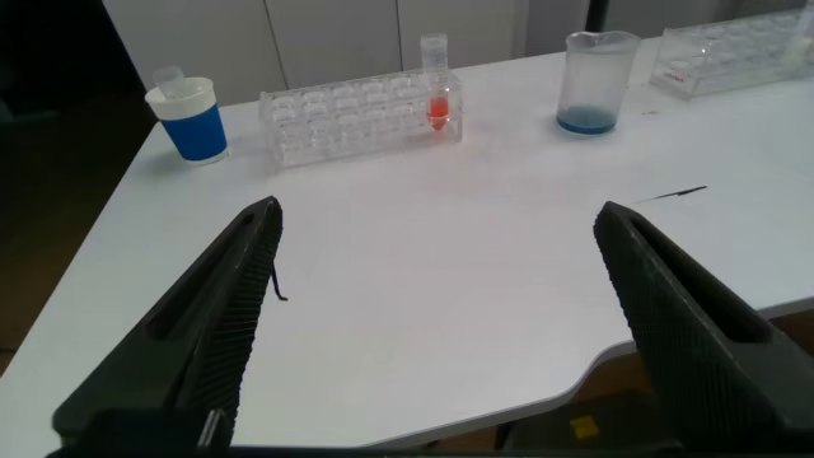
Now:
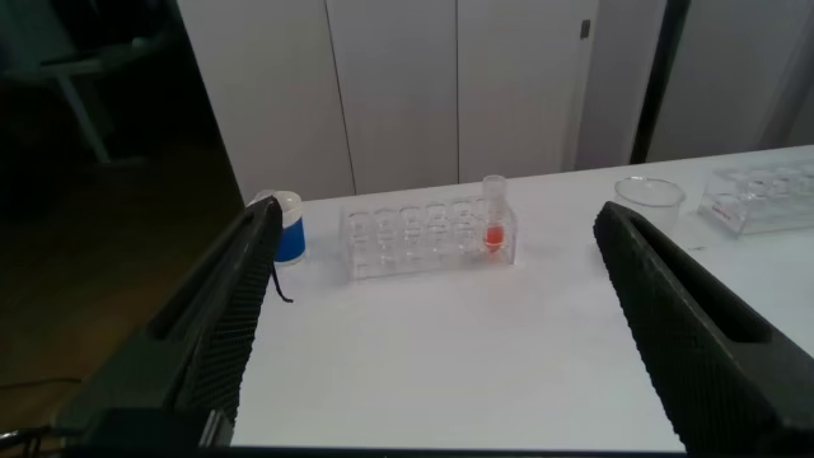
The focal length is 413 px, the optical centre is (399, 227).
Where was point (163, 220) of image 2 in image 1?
[86, 176]
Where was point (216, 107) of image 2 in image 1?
[119, 23]
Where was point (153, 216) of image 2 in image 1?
[74, 173]
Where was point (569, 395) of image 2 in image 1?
[527, 252]
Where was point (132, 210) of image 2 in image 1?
[49, 168]
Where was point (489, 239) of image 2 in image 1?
[432, 113]
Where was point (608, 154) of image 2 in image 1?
hidden
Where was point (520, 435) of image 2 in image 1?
[476, 295]
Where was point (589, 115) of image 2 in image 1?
[535, 22]
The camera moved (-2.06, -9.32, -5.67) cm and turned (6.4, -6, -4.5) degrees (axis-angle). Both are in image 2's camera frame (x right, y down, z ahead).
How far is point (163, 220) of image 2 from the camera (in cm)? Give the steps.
Match in image 1: (86, 176)
Lens distortion: small
With the camera's turn undone = (86, 176) rotated by (-6.4, 6, 4.5) degrees = (155, 203)
Disparity in y = 203 - 220 = -17 px
Pixels from centre = 203 - 227 = -24 px
Depth = (focal length · move down - pixels from centre · move ahead) / disparity = (413 · (-9.32) - (-24) · (-5.67)) / (-17) = (-3849.16 - 136.08) / (-17) = -3985.24 / (-17) = 234.4 cm
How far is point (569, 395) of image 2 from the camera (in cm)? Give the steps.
Match in image 1: (527, 252)
Lens distortion: small
With the camera's turn undone = (527, 252) rotated by (-6.4, 6, 4.5) degrees = (574, 313)
Disparity in y = 313 - 395 = -82 px
Pixels from centre = 313 - 227 = 86 px
Depth = (focal length · move down - pixels from centre · move ahead) / disparity = (413 · (-9.32) - 86 · (-5.67)) / (-82) = (-3849.16 - (-487.62)) / (-82) = -3361.54 / (-82) = 41.0 cm
